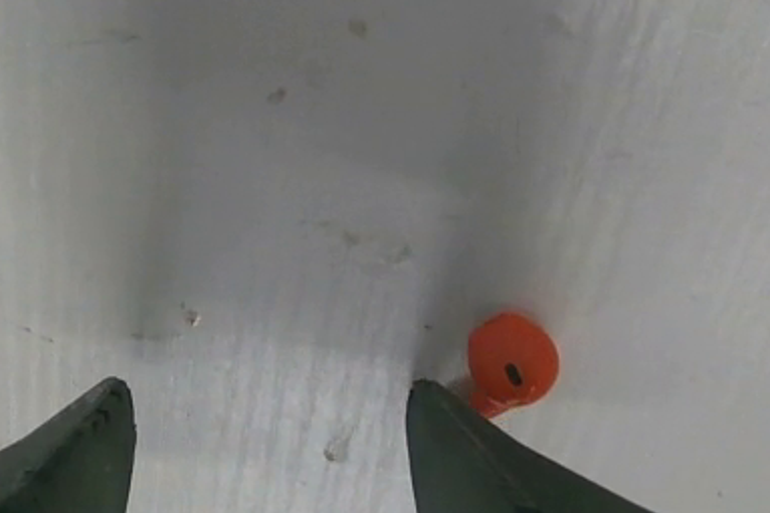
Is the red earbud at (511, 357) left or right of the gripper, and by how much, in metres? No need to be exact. For the red earbud at (511, 357): 0.04 m right.
